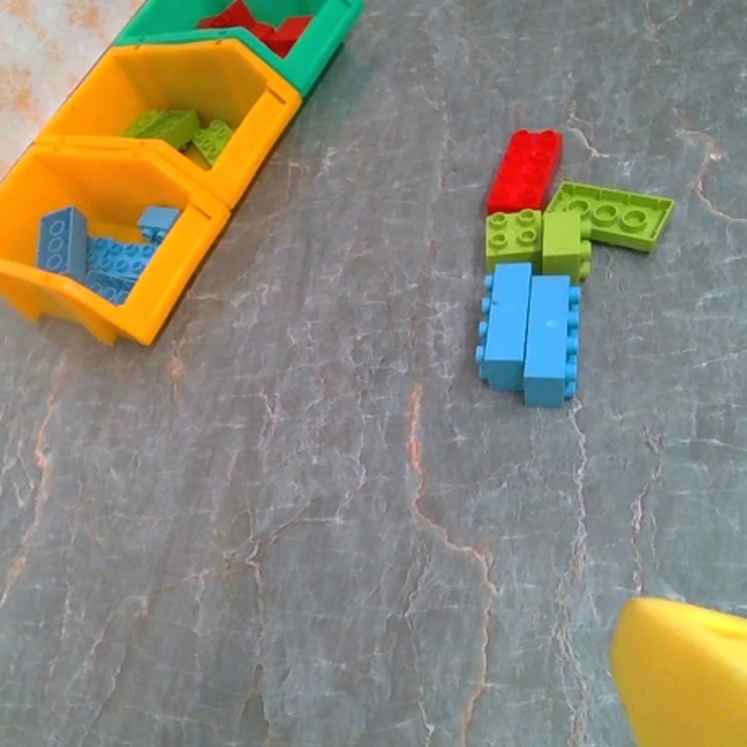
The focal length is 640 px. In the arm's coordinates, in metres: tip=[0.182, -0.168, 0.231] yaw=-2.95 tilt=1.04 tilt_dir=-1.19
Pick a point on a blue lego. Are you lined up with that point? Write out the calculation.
Blue lego: pixel (551, 341)
Spot straight below the gripper: (461, 733)
Offset right in the picture ~ 0.072 m
Offset up in the picture ~ 0.172 m
Picture right, in the arm's axes = (cos(yaw), sin(yaw)) = (cos(-2.95), sin(-2.95)) = (-0.982, -0.190)
Picture up, in the arm's axes = (-sin(yaw), cos(yaw)) = (0.190, -0.982)
Move = offset right * picture right + offset up * picture up = 0.072 * (-0.982, -0.190) + 0.172 * (0.190, -0.982) = (-0.038, -0.183) m
Goal = tip + move = (0.182, -0.168) + (-0.038, -0.183) = (0.144, -0.351) m
Length of the move = sqrt((-0.038)**2 + (-0.183)**2) = 0.187 m
Lined up (within 0.02 m)? 0.187 >= 0.02, so no
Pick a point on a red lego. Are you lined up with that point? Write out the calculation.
Red lego: pixel (530, 162)
Spot straight below the gripper: (461, 733)
Offset right in the picture ~ 0.090 m
Offset up in the picture ~ 0.315 m
Picture right, in the arm's axes = (cos(yaw), sin(yaw)) = (cos(-2.95), sin(-2.95)) = (-0.982, -0.190)
Picture up, in the arm's axes = (-sin(yaw), cos(yaw)) = (0.190, -0.982)
Move = offset right * picture right + offset up * picture up = 0.090 * (-0.982, -0.190) + 0.315 * (0.190, -0.982) = (-0.029, -0.326) m
Goal = tip + move = (0.182, -0.168) + (-0.029, -0.326) = (0.153, -0.494) m
Length of the move = sqrt((-0.029)**2 + (-0.326)**2) = 0.327 m
Lined up (within 0.02 m)? 0.327 >= 0.02, so no
